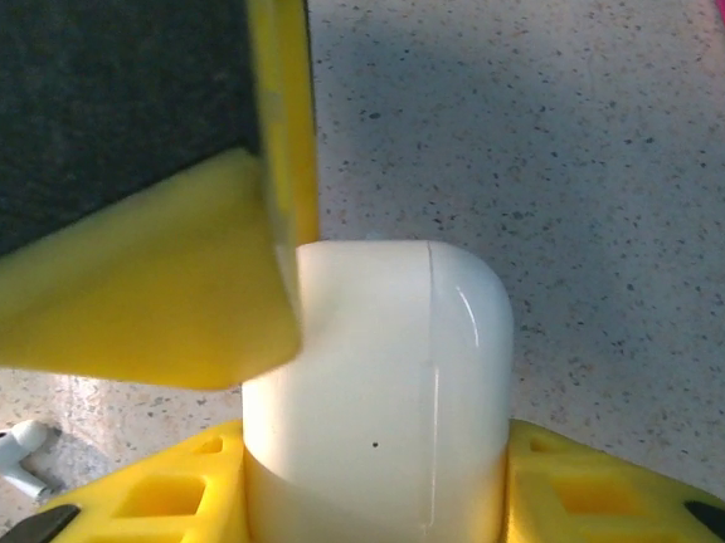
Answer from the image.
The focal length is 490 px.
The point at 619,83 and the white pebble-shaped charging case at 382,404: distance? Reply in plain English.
The segment joining the point at 619,83 and the white pebble-shaped charging case at 382,404 has a length of 25.7 cm.

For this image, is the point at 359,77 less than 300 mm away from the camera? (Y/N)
Y

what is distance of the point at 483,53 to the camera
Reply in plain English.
The distance from the camera to the point at 483,53 is 25.7 cm.

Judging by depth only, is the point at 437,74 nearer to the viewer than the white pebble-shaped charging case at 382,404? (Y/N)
N

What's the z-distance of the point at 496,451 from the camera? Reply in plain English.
The point at 496,451 appears at a camera distance of 7.5 cm.

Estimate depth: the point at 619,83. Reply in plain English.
The point at 619,83 lies at roughly 25.6 cm from the camera.

